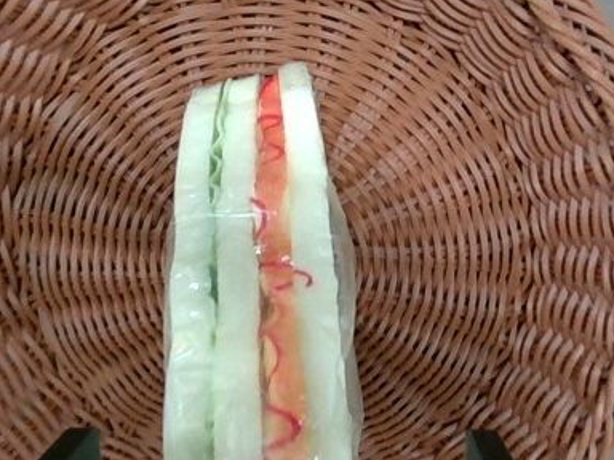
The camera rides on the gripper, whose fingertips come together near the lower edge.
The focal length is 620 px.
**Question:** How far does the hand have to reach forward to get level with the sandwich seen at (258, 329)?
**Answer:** 13 millimeters forward.

